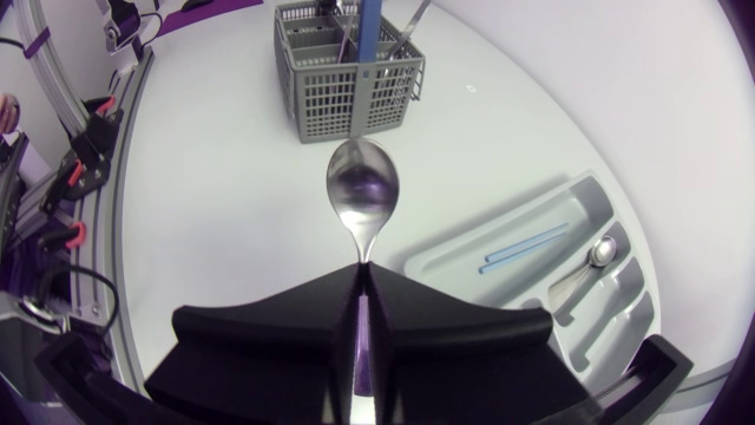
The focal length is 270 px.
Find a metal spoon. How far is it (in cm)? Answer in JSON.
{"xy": [362, 177], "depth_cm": 10.7}
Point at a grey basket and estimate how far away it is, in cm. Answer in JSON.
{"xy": [347, 96], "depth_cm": 28.5}
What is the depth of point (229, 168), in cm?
30.5
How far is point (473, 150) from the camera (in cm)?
37.0
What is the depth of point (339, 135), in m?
0.334
